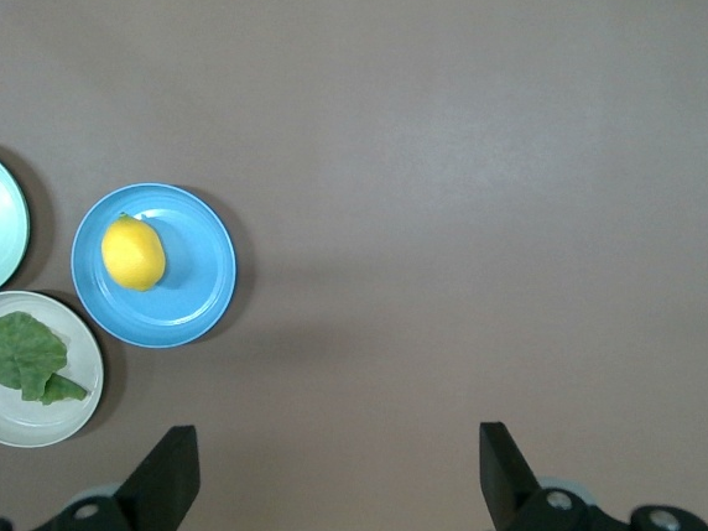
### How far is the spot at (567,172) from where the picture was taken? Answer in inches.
approximately 21.8 inches

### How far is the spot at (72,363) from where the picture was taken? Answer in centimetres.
approximately 60.8 centimetres

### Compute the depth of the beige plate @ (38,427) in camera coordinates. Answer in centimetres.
approximately 61.7 centimetres

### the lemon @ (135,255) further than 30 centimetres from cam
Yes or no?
yes

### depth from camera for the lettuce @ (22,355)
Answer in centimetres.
approximately 60.8 centimetres

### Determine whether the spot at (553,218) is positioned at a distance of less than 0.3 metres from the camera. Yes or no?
no

